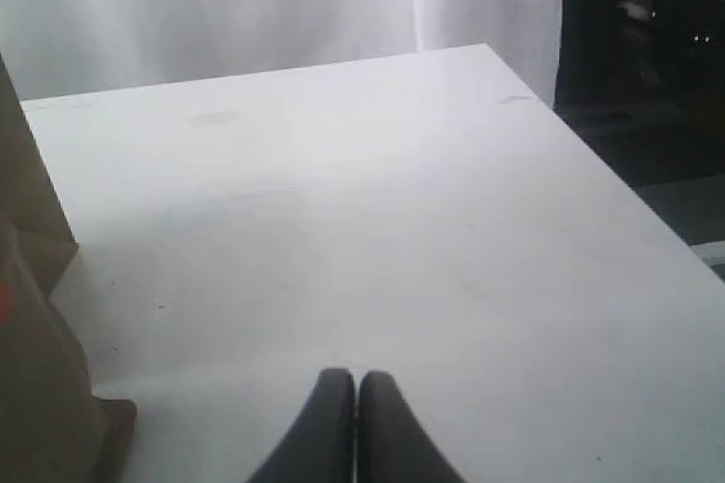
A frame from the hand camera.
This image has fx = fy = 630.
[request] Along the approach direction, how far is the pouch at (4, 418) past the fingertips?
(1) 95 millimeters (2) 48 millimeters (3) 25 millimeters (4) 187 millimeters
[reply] 1
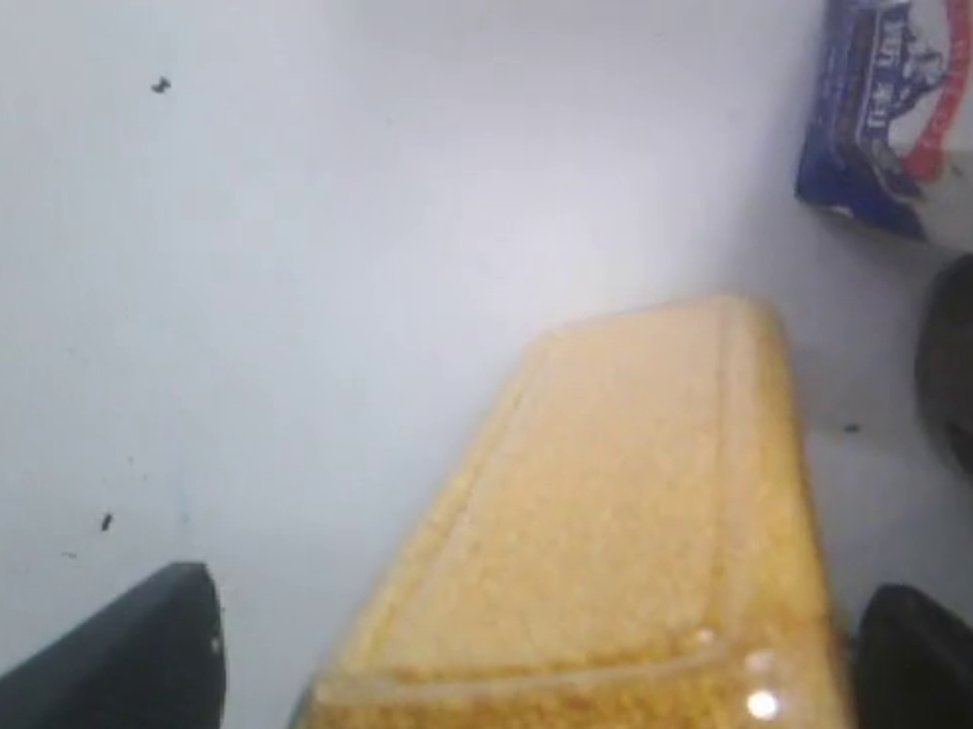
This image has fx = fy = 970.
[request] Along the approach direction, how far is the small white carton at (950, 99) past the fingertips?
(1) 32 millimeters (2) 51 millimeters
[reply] 2
